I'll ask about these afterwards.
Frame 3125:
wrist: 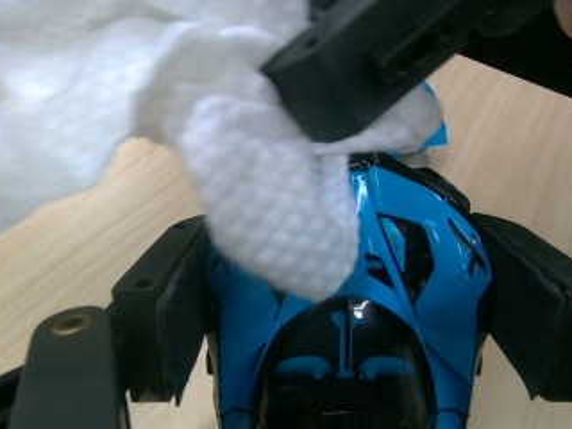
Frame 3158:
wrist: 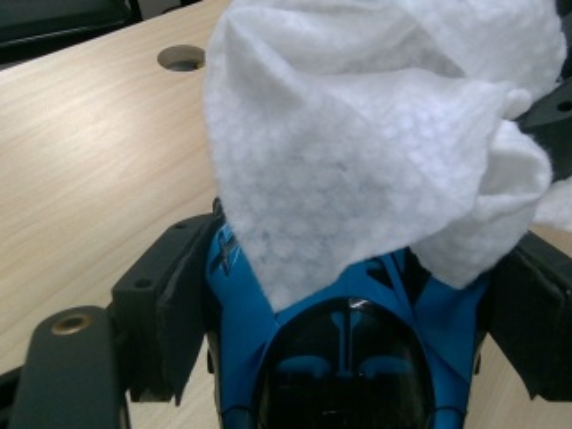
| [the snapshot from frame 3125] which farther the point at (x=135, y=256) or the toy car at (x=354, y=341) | the point at (x=135, y=256) |
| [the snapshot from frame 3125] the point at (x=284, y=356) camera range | 7.6 centimetres |
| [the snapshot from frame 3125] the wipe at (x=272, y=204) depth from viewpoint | 7.4 centimetres |
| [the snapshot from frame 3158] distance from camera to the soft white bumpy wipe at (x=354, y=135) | 7.0 centimetres |
